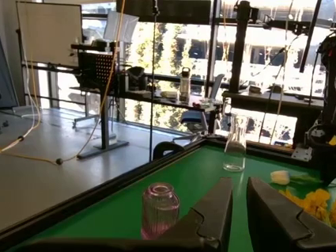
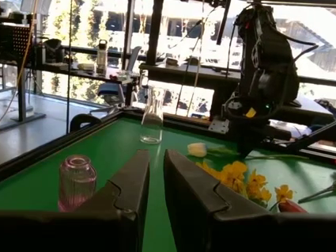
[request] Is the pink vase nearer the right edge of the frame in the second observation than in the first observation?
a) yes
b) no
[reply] b) no
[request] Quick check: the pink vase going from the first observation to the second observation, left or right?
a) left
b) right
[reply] a) left
